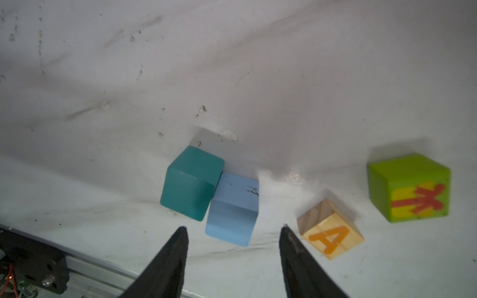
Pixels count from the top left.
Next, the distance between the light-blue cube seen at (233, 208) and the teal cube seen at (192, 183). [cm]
Roughly 2.9 centimetres in a straight line.
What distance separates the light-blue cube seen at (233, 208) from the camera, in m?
I'd say 0.101 metres.
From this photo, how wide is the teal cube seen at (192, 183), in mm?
Around 30 millimetres across.
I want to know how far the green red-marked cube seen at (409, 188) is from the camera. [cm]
It's roughly 9.0 centimetres from the lens.
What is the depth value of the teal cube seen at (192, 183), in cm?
Estimated at 9.9 centimetres.
